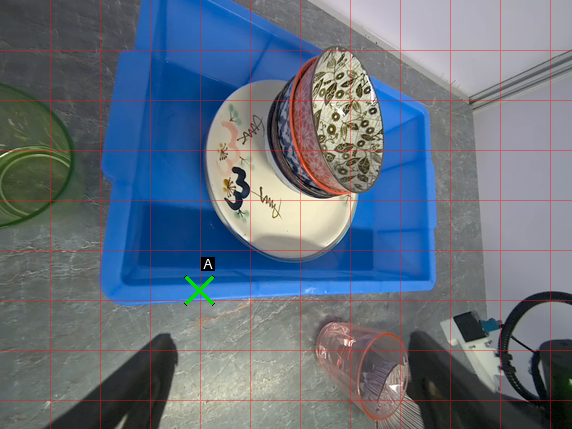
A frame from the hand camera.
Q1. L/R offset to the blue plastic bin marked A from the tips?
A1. 6.3 cm left, roughly.

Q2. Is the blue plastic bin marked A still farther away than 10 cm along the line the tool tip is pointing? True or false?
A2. false

